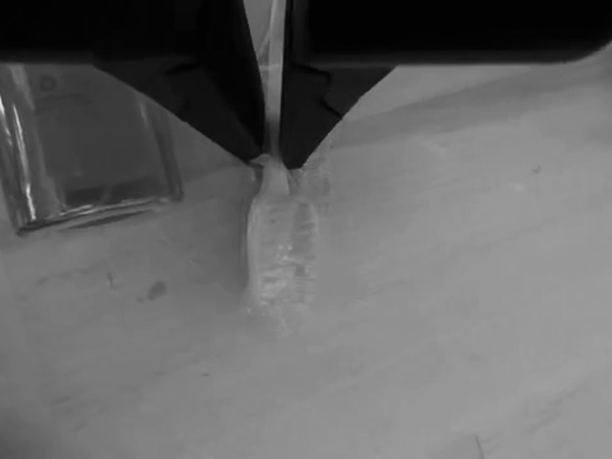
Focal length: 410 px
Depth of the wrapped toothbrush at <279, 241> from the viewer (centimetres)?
About 9.7 centimeters
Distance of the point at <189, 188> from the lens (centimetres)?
About 9.6 centimeters
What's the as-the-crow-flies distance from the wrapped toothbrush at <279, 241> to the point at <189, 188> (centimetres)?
About 2.4 centimeters
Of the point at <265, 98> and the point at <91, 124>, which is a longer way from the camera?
The point at <265, 98>
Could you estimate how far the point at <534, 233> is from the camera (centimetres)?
About 11.5 centimeters
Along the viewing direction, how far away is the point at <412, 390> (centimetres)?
About 10.3 centimeters
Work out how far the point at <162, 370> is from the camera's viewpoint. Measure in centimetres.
About 9.2 centimeters
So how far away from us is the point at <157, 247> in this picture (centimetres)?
About 9.5 centimeters
